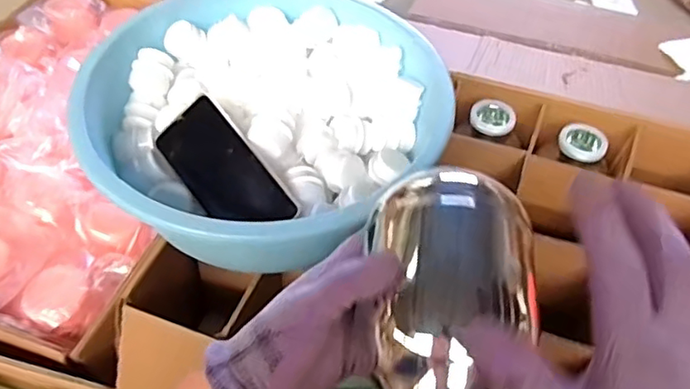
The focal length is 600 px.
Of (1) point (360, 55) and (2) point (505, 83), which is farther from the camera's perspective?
(2) point (505, 83)

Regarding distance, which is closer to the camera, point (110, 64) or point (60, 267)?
point (110, 64)

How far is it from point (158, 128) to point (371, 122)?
22.4 centimetres

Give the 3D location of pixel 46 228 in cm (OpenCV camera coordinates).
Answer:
(-40.1, 4.6, 80.3)

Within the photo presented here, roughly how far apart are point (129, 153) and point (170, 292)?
0.518ft

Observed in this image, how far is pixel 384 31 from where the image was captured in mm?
678

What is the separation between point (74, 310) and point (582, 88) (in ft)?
2.450

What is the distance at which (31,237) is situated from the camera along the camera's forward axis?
0.797 metres

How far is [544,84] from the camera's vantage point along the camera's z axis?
848 millimetres

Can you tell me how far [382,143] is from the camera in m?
0.646

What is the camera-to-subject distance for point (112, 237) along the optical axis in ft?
2.621

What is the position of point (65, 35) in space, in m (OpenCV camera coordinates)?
(-0.489, -0.279, 1.047)

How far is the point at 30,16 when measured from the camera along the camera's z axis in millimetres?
1050

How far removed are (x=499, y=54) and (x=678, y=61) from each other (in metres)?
0.447

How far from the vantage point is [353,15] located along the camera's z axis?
2.275ft

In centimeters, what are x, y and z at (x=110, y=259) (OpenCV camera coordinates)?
(-30.4, 8.4, 77.3)

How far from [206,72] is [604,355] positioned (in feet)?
1.713

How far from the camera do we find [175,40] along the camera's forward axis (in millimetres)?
661

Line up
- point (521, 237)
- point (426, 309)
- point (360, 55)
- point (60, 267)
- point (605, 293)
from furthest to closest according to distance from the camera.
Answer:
point (60, 267), point (360, 55), point (521, 237), point (426, 309), point (605, 293)

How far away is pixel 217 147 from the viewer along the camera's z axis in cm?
57.5

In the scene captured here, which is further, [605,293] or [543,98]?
[543,98]

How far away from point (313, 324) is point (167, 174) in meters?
0.296

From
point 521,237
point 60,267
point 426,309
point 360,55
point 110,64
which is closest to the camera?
point 426,309
